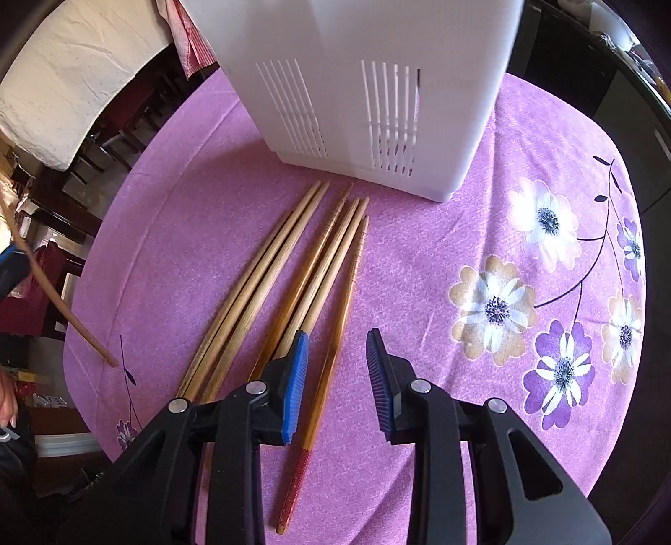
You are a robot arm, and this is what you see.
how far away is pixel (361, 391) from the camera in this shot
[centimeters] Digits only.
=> 13.3
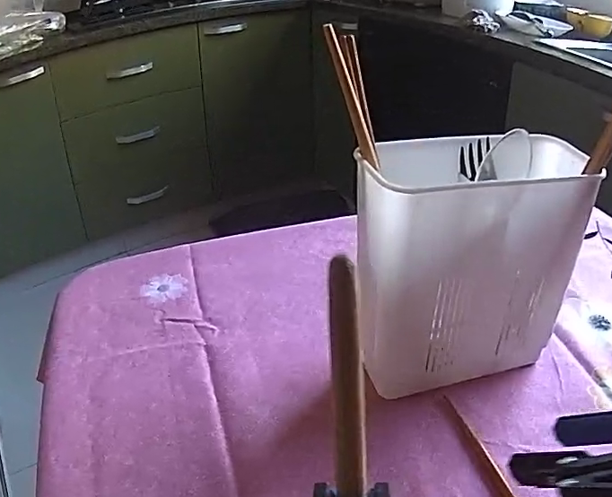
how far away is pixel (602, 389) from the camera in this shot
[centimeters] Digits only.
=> 35.3
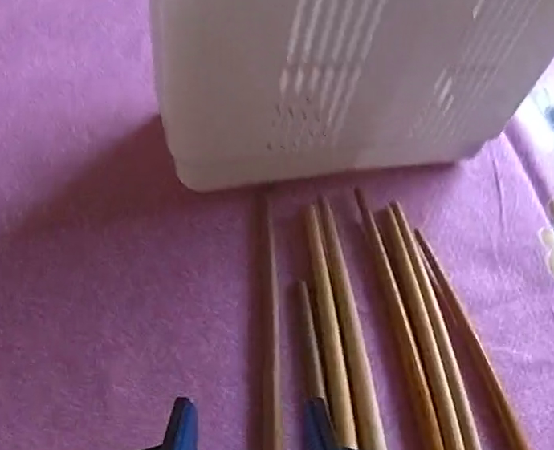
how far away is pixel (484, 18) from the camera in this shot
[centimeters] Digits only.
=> 12.4
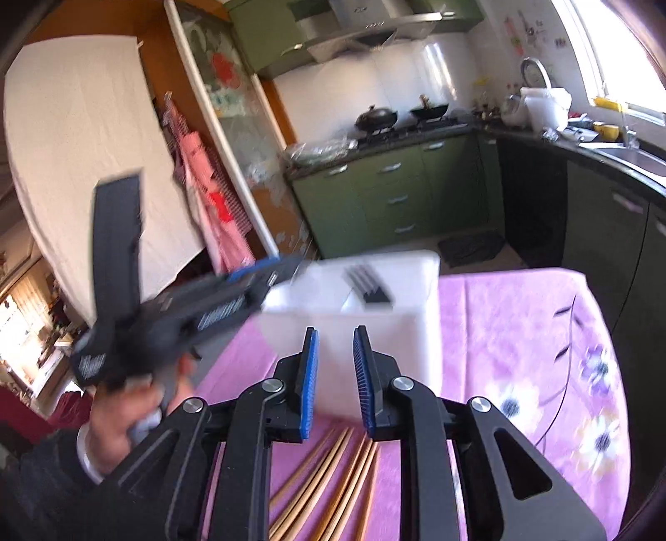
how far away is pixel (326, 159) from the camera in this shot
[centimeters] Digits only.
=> 158.5
